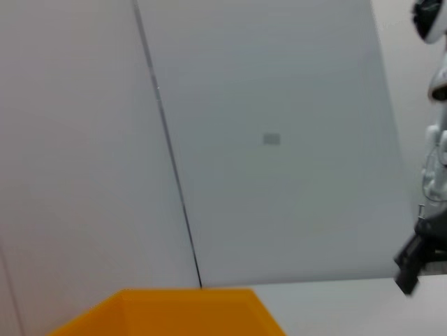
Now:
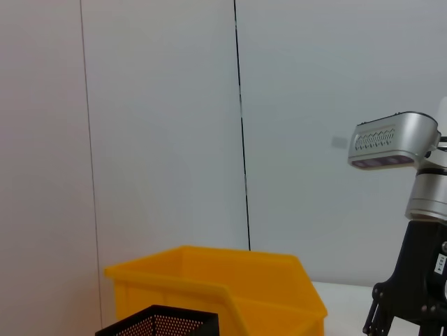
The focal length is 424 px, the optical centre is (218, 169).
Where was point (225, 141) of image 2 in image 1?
[155, 154]
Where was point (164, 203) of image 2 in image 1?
[94, 241]
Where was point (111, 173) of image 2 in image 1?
[22, 224]
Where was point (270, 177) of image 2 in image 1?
[208, 185]
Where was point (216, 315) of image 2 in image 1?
out of view
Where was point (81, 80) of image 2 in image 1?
out of view
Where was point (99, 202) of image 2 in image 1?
[13, 263]
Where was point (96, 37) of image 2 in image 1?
out of view
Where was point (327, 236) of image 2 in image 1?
[274, 239]
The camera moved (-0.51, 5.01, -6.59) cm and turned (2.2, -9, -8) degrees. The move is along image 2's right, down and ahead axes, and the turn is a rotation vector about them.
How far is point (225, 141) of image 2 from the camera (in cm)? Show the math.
Match in image 1: (155, 154)
Lens distortion: small
With the camera's turn undone = (155, 154) rotated by (-2.2, 9, 8) degrees = (223, 166)
Parallax in y = 166 − 141 = 25 px
Pixels from centre = 166 − 169 = -3 px
Depth = (focal length × move down − pixels from centre × move ahead) ÷ parallax = (424 × 5.01 − (-3) × (-6.59)) ÷ 25 = (2124.24 − 19.77) ÷ 25 = 2104.47 ÷ 25 = 84.2 cm
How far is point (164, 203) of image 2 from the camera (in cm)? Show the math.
Match in image 1: (94, 241)
Lens distortion: small
With the camera's turn undone = (94, 241) rotated by (-2.2, 9, 8) degrees = (153, 242)
Parallax in y = 242 − 203 = 39 px
Pixels from centre = 242 − 169 = 73 px
Depth = (focal length × move down − pixels from centre × move ahead) ÷ parallax = (424 × 5.01 − 73 × (-6.59)) ÷ 39 = (2124.24 − (-481.07)) ÷ 39 = 2605.31 ÷ 39 = 66.8 cm
